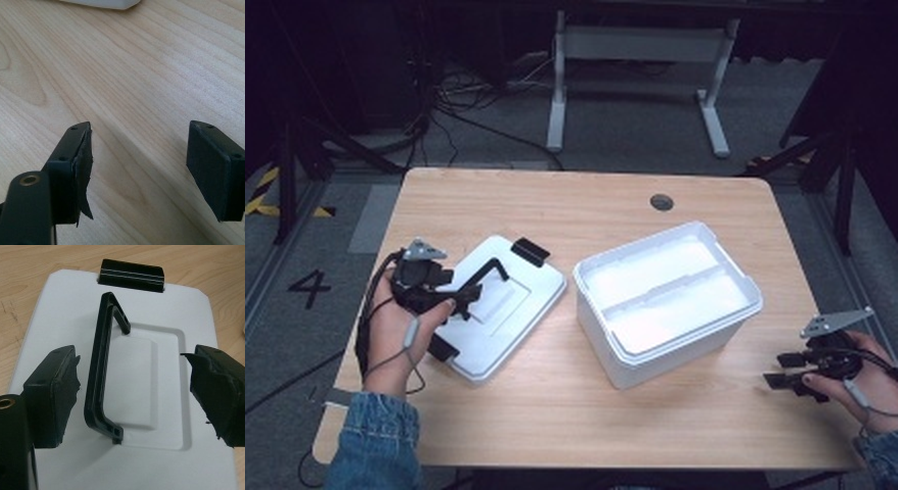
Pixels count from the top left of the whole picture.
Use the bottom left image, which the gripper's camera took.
Tell me how wide the black latch near (132,275) is.
Answer: Roughly 28 millimeters.
Depth estimate for the black latch near (132,275), please.
Answer: Roughly 231 millimeters.
what length is the black latch near (132,275)
Answer: Roughly 67 millimeters.
